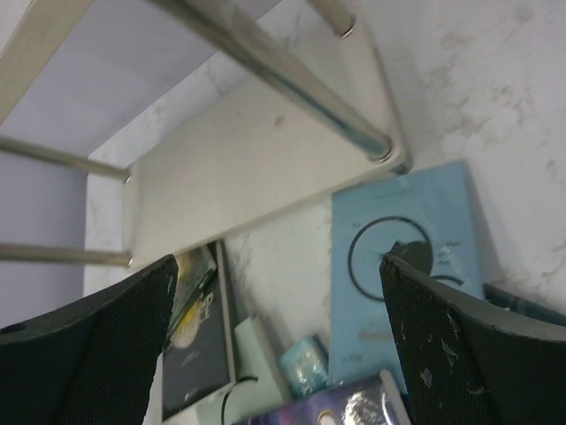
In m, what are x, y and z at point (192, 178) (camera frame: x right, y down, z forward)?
(-0.133, -0.052, 0.518)

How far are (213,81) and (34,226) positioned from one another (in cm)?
58.4

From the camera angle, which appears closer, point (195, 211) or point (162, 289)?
point (162, 289)

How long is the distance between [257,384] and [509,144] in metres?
0.374

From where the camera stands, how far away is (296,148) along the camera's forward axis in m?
0.405

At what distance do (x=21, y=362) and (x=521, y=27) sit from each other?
0.449 meters

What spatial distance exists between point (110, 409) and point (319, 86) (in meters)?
0.214

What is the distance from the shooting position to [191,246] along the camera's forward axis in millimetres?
498

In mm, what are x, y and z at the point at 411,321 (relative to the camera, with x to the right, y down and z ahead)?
(42, 35, 112)

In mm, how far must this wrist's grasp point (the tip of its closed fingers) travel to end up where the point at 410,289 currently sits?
58

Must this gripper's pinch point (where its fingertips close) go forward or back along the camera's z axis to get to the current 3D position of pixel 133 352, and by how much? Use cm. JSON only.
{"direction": "back", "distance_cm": 4.5}

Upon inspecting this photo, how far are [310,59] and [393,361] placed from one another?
0.342 metres

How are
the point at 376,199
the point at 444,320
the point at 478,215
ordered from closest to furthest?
the point at 444,320 → the point at 478,215 → the point at 376,199

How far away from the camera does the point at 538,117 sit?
1.048ft

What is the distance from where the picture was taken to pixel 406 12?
1.372 ft

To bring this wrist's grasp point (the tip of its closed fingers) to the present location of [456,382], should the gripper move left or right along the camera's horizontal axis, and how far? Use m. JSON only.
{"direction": "right", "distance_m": 0.045}

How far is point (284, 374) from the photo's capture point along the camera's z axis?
41.0cm

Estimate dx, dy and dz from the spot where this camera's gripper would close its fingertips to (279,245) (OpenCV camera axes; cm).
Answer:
(-0.1, 2.4, 33.0)

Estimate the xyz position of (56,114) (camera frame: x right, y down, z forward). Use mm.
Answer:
(-503, -220, 764)

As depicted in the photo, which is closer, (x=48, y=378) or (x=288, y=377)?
(x=48, y=378)

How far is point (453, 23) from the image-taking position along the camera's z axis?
381 mm

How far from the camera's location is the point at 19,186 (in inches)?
32.80

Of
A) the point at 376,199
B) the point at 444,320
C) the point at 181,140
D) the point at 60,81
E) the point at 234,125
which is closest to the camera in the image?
the point at 444,320

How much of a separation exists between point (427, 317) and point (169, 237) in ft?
1.575

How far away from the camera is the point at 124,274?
27.94 inches

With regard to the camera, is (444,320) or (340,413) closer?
(444,320)

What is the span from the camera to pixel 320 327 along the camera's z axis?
42.0 centimetres
